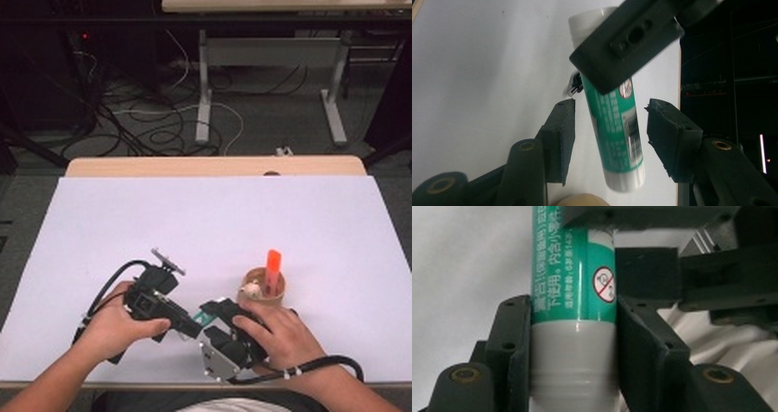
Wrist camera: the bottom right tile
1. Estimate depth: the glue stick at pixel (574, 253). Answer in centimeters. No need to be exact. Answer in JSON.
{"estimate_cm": 9}
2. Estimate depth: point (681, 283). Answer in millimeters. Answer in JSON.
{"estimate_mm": 134}
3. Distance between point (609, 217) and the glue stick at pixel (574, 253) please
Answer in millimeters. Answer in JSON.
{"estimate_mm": 13}
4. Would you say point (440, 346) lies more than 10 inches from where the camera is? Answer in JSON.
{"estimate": false}
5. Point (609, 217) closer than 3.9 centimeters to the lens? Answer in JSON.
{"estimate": false}
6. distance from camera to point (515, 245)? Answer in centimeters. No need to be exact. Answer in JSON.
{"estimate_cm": 18}
